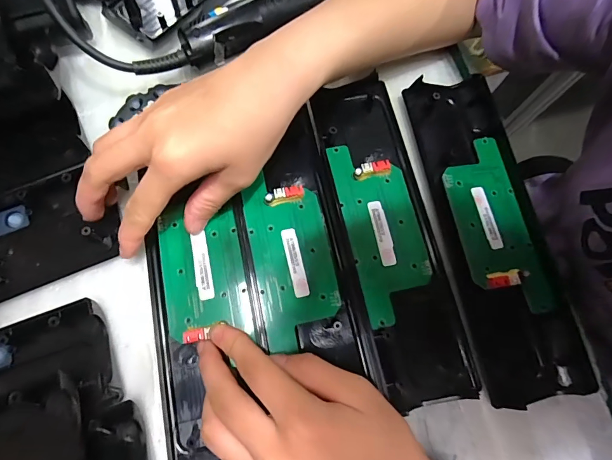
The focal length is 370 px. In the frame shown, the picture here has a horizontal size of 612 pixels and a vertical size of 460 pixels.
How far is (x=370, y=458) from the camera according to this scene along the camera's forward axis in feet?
0.594

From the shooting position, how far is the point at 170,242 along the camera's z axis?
259 millimetres

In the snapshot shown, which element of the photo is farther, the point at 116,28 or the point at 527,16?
the point at 116,28

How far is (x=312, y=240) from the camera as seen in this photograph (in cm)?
26.5

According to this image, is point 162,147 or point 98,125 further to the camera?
point 98,125

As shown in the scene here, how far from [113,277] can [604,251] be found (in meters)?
0.348

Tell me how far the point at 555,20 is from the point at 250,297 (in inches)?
10.99

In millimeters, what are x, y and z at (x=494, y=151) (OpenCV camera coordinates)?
(150, -62, 292)

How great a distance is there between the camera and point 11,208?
10.41 inches

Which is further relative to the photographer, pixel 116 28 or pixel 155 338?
pixel 116 28

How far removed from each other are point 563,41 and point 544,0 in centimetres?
3.1

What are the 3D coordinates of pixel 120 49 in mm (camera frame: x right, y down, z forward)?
(-160, -156, 318)

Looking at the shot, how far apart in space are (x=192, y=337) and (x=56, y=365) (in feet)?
0.303

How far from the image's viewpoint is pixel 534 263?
0.878 feet

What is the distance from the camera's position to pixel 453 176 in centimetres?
28.3

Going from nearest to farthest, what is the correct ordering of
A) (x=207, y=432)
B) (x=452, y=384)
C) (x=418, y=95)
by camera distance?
(x=207, y=432)
(x=452, y=384)
(x=418, y=95)

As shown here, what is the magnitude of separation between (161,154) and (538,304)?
0.885 ft

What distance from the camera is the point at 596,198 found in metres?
0.261

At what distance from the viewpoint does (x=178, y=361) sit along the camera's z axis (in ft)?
0.801

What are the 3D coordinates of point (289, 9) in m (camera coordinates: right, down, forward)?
(-0.013, -0.179, 0.299)

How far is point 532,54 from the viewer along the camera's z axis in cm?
27.8

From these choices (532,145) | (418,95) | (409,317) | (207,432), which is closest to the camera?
(207,432)

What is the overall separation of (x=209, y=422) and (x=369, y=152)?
0.718ft
